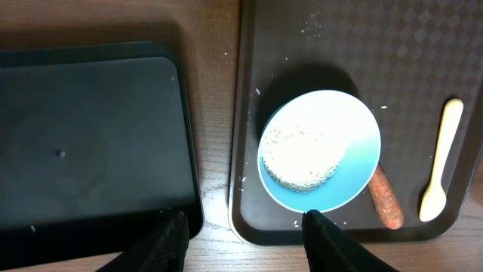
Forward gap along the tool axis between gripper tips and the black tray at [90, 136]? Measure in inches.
Looks like 5.7 in.
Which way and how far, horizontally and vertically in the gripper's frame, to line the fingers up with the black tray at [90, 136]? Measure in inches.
Move the gripper 5.9 in to the left and 1.3 in down.
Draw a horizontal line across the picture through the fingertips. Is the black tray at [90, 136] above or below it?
The black tray at [90, 136] appears above the fingertips in the picture.
